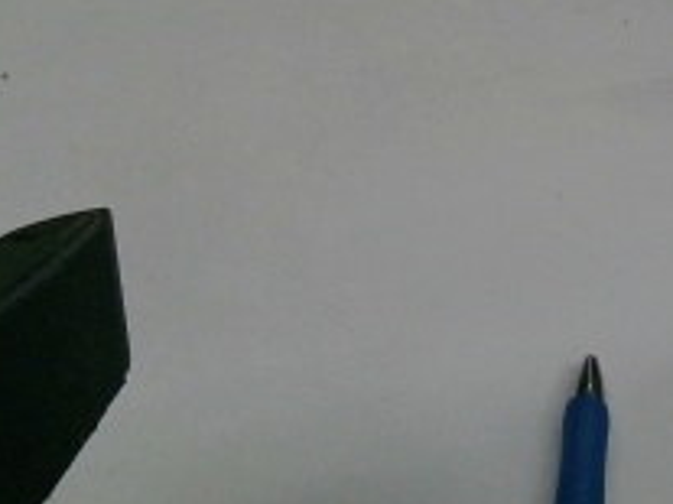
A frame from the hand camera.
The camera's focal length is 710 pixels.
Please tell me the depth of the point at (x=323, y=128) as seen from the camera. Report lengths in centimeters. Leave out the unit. 27.4
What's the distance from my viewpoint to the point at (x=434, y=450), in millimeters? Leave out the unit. 182
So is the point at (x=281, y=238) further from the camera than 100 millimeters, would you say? yes
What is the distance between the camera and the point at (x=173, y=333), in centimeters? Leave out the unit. 21.0
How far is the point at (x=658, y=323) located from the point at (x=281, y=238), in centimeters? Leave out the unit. 12.2
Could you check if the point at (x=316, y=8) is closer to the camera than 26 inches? yes
